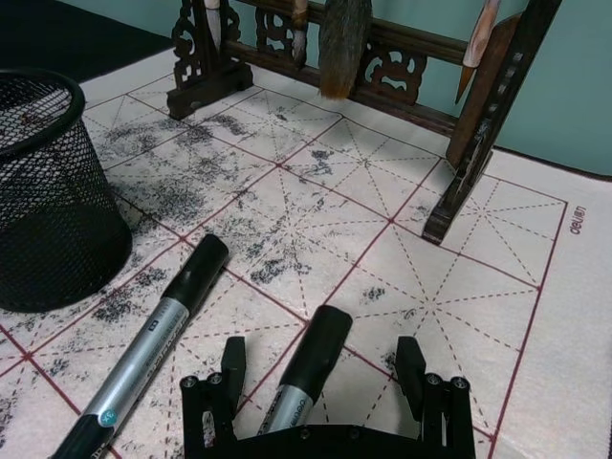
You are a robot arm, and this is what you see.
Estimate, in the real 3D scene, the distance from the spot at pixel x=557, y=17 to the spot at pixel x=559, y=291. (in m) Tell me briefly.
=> ~0.199 meters
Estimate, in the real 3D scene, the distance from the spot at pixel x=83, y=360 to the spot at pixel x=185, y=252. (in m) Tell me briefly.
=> ~0.078 meters
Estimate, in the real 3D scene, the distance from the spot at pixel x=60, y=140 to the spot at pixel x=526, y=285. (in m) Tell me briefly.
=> ~0.256 meters
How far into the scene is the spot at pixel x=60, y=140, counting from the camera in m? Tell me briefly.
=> I'd estimate 0.160 meters.
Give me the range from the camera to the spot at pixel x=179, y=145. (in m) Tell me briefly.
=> The depth is 0.313 meters.
